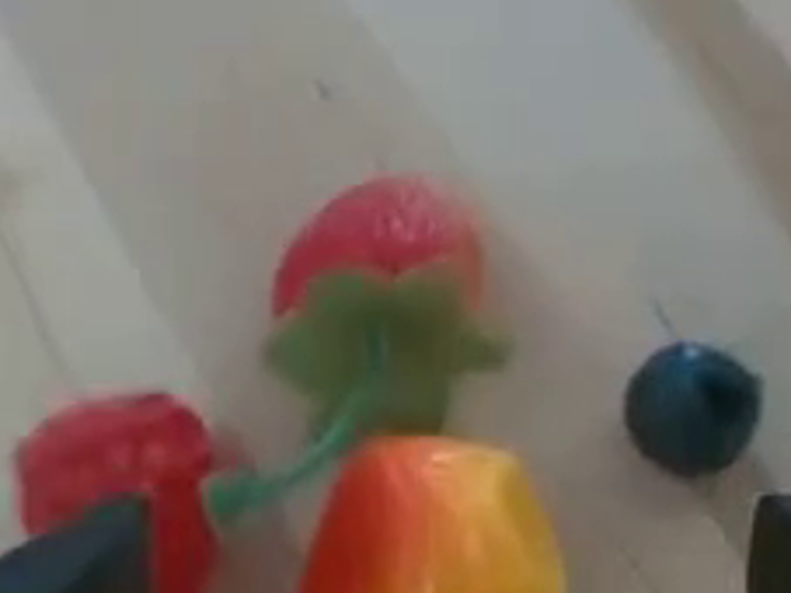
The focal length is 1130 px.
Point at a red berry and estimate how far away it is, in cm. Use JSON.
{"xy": [120, 465], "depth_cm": 12.1}
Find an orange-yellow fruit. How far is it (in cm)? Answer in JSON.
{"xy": [433, 566], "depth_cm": 10.7}
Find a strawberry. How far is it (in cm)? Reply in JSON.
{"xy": [381, 252], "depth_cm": 12.6}
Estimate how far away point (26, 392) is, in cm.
14.5
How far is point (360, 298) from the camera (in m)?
0.12
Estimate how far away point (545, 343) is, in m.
0.14
